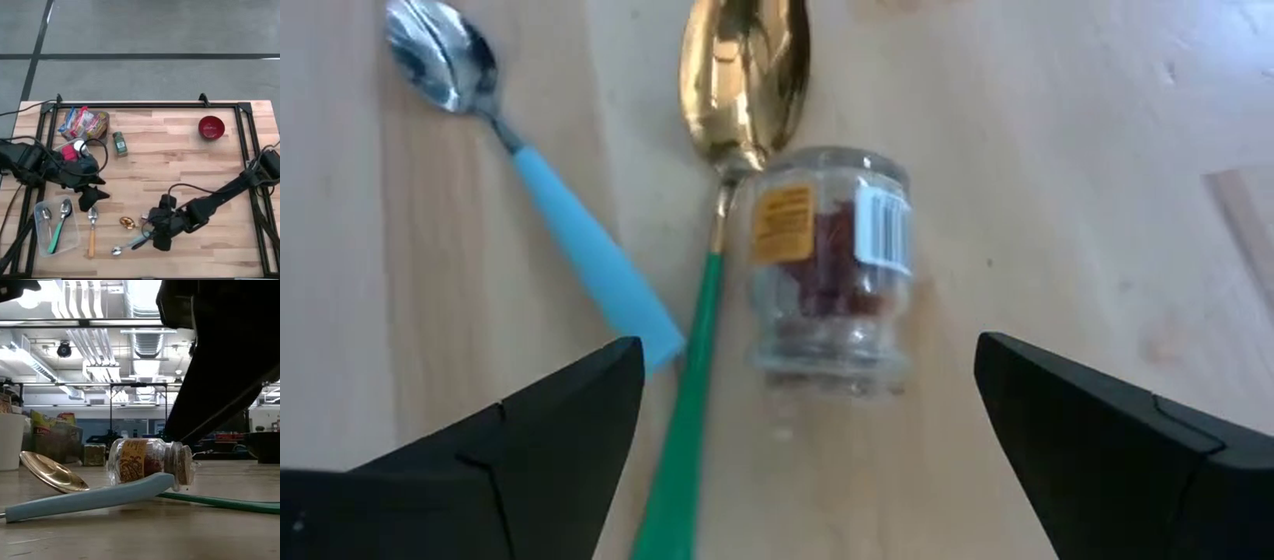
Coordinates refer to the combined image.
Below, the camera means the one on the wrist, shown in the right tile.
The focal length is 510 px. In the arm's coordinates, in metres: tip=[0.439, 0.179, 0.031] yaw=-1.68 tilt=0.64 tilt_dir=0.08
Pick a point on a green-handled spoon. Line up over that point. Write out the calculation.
Green-handled spoon: pixel (700, 342)
Spot straight below the gripper: (824, 363)
Offset right in the image ≈ -0.036 m
Offset up in the image ≈ 0.008 m
Image right, in the arm's axes = (cos(yaw), sin(yaw)) = (cos(-1.68), sin(-1.68)) = (-0.109, -0.994)
Image up, in the arm's axes = (-sin(yaw), cos(yaw)) = (0.994, -0.109)
Move = offset right × image right + offset up × image up = -0.036 × (-0.109, -0.994) + 0.008 × (0.994, -0.109) = (0.012, 0.035) m
Target = tip + move = (0.439, 0.179) + (0.012, 0.035) = (0.451, 0.214) m
Length of the move = √(0.012² + 0.035²) = 0.037 m
Lined up before the move (within 0.02 m)? 0.037 ≥ 0.02, so no
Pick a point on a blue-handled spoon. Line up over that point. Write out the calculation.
Blue-handled spoon: pixel (595, 253)
Spot straight below the gripper: (824, 363)
Offset right in the image ≈ -0.067 m
Offset up in the image ≈ 0.035 m
Image right, in the arm's axes = (cos(yaw), sin(yaw)) = (cos(-1.68), sin(-1.68)) = (-0.109, -0.994)
Image up, in the arm's axes = (-sin(yaw), cos(yaw)) = (0.994, -0.109)
Move = offset right × image right + offset up × image up = -0.067 × (-0.109, -0.994) + 0.035 × (0.994, -0.109) = (0.042, 0.063) m
Target = tip + move = (0.439, 0.179) + (0.042, 0.063) = (0.481, 0.242) m
Length of the move = √(0.042² + 0.063²) = 0.076 m
Lined up before the move (within 0.02 m)? 0.076 ≥ 0.02, so no
